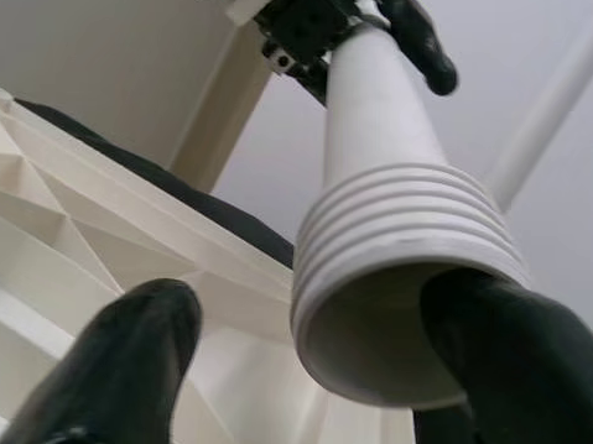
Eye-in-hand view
### For this image, is the camera closer to the spot at pixel 128,337 or not, when compared with the spot at pixel 492,215?
A) No B) Yes
B

### Which of the spot at pixel 588,348 and the spot at pixel 415,209 is at the front, depth-wise?
A) the spot at pixel 588,348 B) the spot at pixel 415,209
A

### Tell me how far into the scene the spot at pixel 464,387 sits, measured from the camera.
A) 12.9 cm B) 5.2 cm C) 8.2 cm
C

